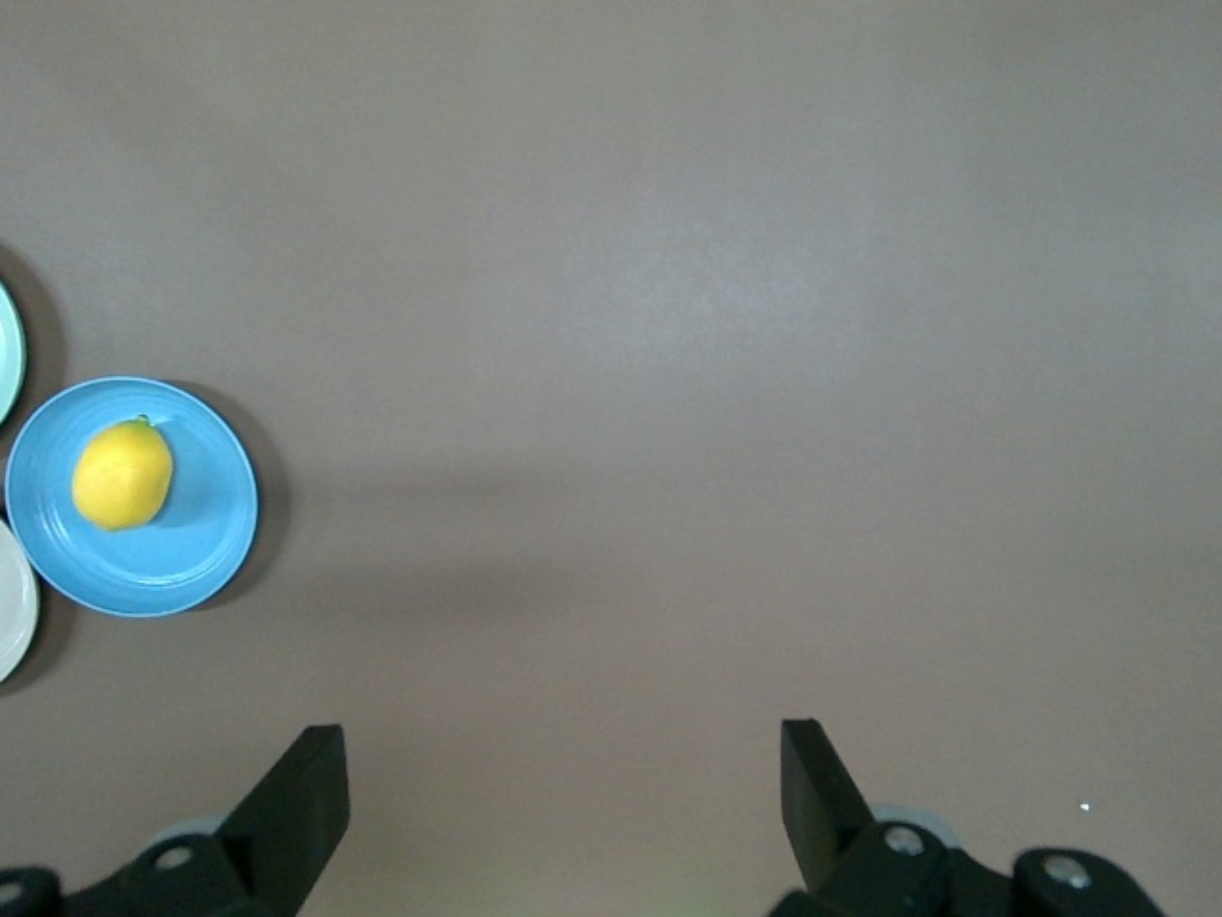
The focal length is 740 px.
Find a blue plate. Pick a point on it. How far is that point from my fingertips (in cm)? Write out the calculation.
Where the fingertips would meet: at (566, 730), depth ≈ 16.4 cm
Blue plate: at (159, 568), depth ≈ 61.8 cm
Forward = object depth - fingertip depth = 61.8 - 16.4 = 45.4 cm
Right of the fingertips ≈ -37.4 cm
Down from the fingertips ≈ 3.0 cm
Straight-line distance = sqrt(forward^2 + right^2 + down^2) = sqrt(45.4^2 + (-37.4)^2 + 3.0^2) = 58.9 cm
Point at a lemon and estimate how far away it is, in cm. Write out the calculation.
Pixel: (125, 467)
Opposite edges: (99, 432), (144, 521)
Size in pixels = sqrt((144 - 99)^2 + (521 - 432)^2) = 100 px
Physical size ≈ 7.6 cm
Depth = focal length * physical size / size in pixels = 740 * 7.6 / 100 = 56.2 cm
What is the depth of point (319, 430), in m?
0.62
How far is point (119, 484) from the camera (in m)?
0.56
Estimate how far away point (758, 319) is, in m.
0.62
